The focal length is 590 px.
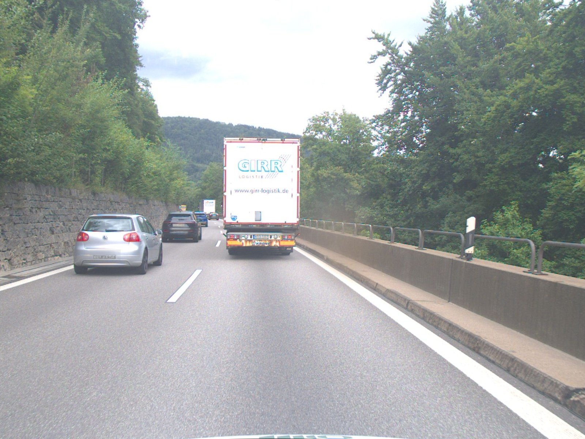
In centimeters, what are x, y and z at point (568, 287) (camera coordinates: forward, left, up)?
(640, -295, -69)

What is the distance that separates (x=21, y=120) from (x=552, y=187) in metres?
18.7

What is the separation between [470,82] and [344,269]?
18349 millimetres

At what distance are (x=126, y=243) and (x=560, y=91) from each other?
18510 millimetres

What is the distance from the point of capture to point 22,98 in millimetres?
15699

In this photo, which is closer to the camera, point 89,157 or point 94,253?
point 94,253

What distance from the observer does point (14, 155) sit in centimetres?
1495

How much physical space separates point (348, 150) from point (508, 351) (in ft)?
162

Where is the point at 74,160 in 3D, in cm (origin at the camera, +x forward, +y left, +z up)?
(2245, 838, 217)

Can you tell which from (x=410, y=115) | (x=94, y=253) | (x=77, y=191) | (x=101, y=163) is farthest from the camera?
(x=410, y=115)

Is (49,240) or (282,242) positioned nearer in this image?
(49,240)

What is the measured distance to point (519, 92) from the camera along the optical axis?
81.1 feet

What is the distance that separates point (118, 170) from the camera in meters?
29.9

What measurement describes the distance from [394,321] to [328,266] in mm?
9054

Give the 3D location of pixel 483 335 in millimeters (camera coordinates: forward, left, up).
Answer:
(6938, -2222, -1287)

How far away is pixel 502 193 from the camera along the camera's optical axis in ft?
92.6

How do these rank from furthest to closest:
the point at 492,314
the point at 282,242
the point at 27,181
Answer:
1. the point at 282,242
2. the point at 27,181
3. the point at 492,314

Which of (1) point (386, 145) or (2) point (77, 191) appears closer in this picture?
(2) point (77, 191)

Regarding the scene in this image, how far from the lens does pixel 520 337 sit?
699 cm

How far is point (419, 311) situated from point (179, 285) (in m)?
5.47

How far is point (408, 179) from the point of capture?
34581mm

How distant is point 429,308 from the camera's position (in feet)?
29.4

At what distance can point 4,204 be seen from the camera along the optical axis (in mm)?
14726
